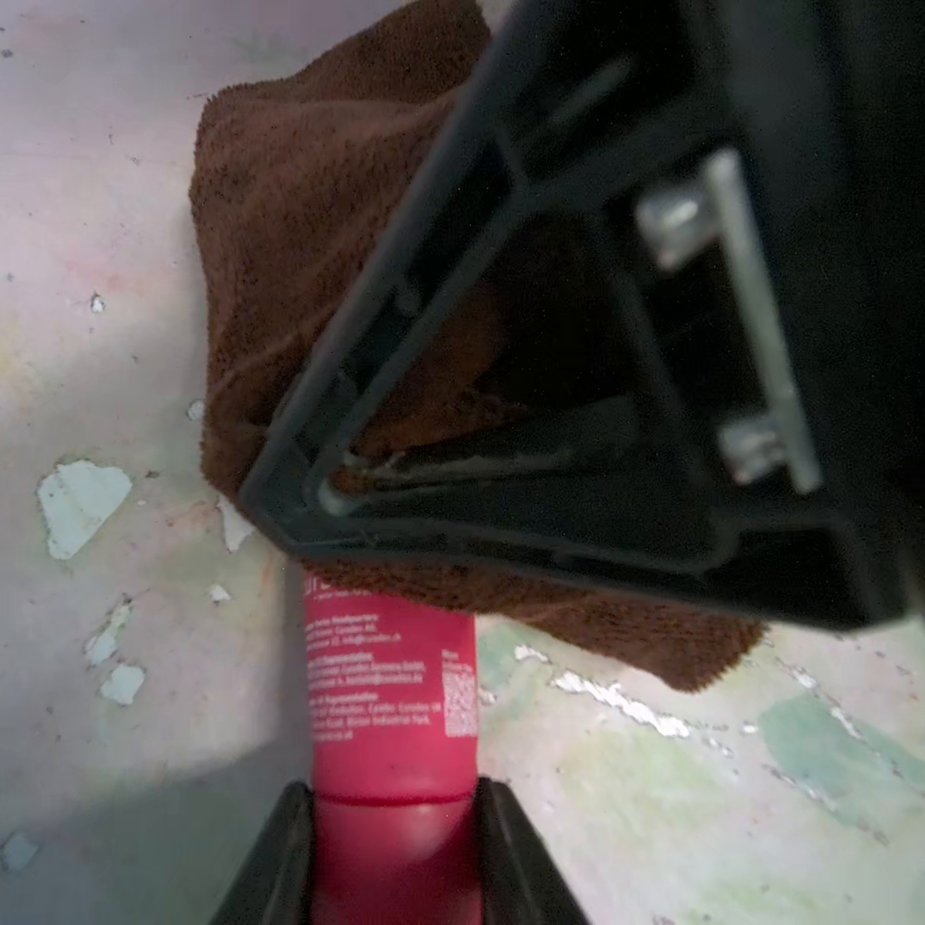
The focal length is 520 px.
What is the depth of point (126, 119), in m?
0.14
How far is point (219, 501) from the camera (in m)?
0.11
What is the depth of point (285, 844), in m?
0.08
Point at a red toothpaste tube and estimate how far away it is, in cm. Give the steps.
Location: (392, 653)
Opposite edges: (314, 752), (476, 749)
Size in pixels = √((476 - 314)² + (752 - 749)²) = 162 px
Actual size ≈ 2.8 cm
Distance from the camera = focal length × actual size / size in pixels = 520 × 2.8 / 162 = 9.0 cm
